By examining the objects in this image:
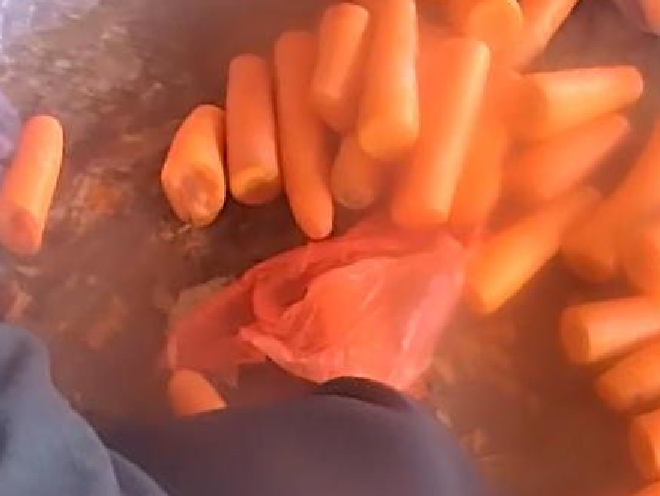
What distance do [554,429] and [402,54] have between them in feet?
0.944

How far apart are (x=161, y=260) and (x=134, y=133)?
132 millimetres

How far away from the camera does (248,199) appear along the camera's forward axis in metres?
0.656

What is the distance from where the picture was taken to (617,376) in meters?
0.539

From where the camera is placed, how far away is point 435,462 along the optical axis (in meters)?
0.419

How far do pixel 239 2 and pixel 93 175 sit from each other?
0.783 ft

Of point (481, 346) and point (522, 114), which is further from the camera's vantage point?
point (522, 114)

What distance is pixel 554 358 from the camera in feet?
1.836

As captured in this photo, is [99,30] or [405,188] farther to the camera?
[99,30]

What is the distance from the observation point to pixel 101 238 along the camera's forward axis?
2.156ft

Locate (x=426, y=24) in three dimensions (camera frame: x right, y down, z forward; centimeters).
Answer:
(8.0, -18.5, 71.7)

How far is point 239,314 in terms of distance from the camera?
596 mm

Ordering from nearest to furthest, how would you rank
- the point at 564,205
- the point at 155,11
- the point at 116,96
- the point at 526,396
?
the point at 526,396 < the point at 564,205 < the point at 116,96 < the point at 155,11

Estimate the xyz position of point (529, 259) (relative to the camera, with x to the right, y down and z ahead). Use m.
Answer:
(0.138, 0.008, 0.595)

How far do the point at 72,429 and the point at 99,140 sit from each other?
16.46 inches

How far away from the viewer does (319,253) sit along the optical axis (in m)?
0.618

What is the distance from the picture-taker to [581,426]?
529 millimetres

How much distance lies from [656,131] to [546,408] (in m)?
0.262

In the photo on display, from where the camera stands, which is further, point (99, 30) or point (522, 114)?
point (99, 30)

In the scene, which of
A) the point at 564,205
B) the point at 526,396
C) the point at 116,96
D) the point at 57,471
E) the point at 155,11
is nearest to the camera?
the point at 57,471

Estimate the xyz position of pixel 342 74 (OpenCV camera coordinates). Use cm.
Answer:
(0.9, -12.9, 64.9)

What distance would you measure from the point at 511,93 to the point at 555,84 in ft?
0.129

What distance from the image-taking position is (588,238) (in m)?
0.592
